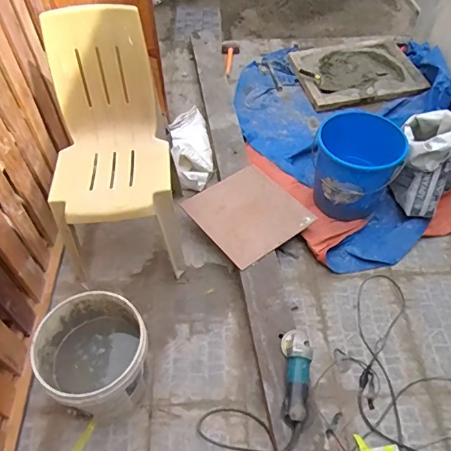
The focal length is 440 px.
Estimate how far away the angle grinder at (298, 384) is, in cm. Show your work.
Opposite edges: (296, 329), (298, 423)
Actual size ≈ 28.3 cm
Size in the image = √((298 − 296)² + (423 − 329)²) = 94 px
Distance from the camera = focal length × actual size / size in the image = 440 × 28.3 / 94 = 132.5 cm
